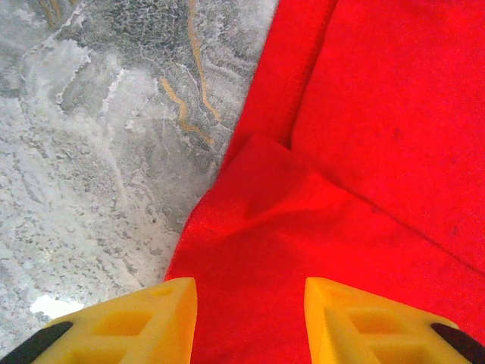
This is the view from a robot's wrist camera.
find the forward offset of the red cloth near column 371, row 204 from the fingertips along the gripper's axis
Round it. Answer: About 4 cm
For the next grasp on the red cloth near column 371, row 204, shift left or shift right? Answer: Right
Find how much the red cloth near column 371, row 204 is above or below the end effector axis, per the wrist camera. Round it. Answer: 1 cm up
